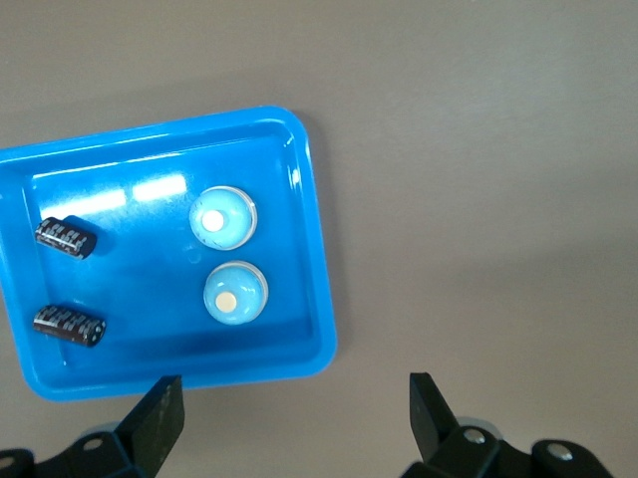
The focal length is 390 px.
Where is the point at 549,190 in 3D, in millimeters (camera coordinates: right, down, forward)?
(226, -49, 379)

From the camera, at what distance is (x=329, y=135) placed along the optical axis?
383 mm

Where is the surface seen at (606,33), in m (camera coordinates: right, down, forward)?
(0.266, -0.193, 0.357)

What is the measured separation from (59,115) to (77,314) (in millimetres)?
208

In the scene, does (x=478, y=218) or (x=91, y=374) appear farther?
(x=91, y=374)

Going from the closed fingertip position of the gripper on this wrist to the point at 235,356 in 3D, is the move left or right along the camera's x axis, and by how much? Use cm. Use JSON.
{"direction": "left", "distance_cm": 8.0}

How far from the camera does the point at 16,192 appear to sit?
0.395 metres

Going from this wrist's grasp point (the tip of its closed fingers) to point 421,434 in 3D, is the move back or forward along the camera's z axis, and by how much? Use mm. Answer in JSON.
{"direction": "back", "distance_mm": 32}

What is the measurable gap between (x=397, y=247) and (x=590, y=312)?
0.210 metres

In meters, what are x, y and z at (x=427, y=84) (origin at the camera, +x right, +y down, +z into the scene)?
(0.102, -0.152, 0.372)

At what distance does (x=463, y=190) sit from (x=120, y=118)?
0.356 metres

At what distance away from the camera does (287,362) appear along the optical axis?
1.269ft

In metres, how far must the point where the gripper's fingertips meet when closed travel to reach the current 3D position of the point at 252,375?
0.239

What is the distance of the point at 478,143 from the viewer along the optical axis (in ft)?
1.236

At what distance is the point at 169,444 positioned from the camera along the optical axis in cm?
13.6

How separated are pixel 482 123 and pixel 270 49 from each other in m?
0.220

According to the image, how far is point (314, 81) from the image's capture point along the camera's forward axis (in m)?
0.377

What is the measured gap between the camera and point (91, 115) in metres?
0.393

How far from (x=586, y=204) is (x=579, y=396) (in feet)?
0.669

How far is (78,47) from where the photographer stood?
38.5 cm

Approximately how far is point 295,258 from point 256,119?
141mm

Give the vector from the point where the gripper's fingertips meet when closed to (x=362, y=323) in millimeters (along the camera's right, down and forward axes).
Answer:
(54, 27, 243)

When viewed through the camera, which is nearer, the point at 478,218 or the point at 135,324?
the point at 478,218

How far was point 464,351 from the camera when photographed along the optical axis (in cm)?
40.6

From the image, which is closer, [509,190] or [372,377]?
[509,190]
